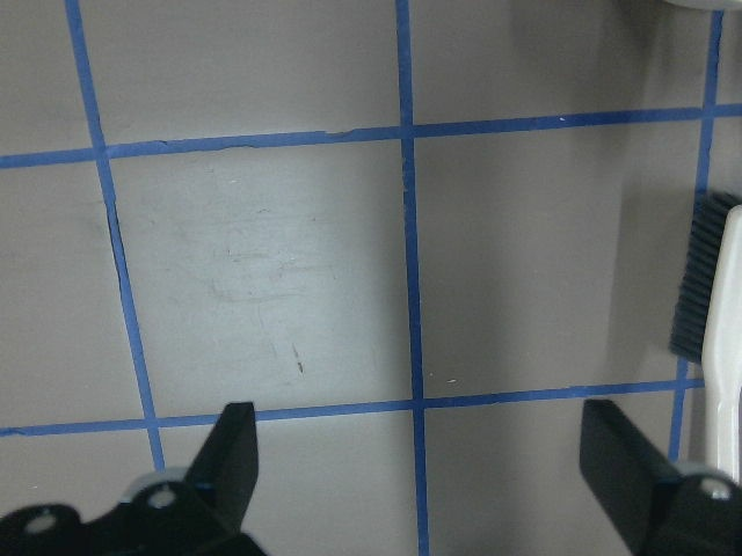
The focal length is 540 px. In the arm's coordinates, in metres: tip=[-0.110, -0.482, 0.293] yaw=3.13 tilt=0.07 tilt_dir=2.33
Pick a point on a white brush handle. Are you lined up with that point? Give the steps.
White brush handle: at (722, 342)
Where the gripper would land: (384, 232)
Offset right in the picture: about 0.264 m
Offset up in the picture: about -0.085 m
Picture right, in the arm's axes = (cos(yaw), sin(yaw)) = (cos(3.13), sin(3.13)) = (-1.000, 0.012)
Picture up, in the arm's axes = (-sin(yaw), cos(yaw)) = (-0.012, -1.000)
Move = offset right * picture right + offset up * picture up = 0.264 * (-1.000, 0.012) + (-0.085) * (-0.012, -1.000) = (-0.263, 0.088) m
Goal = tip + move = (-0.110, -0.482) + (-0.263, 0.088) = (-0.373, -0.394) m
Length of the move = sqrt((-0.263)^2 + 0.088^2) = 0.277 m
Lined up (within 0.02 m)? 0.277 >= 0.02, so no
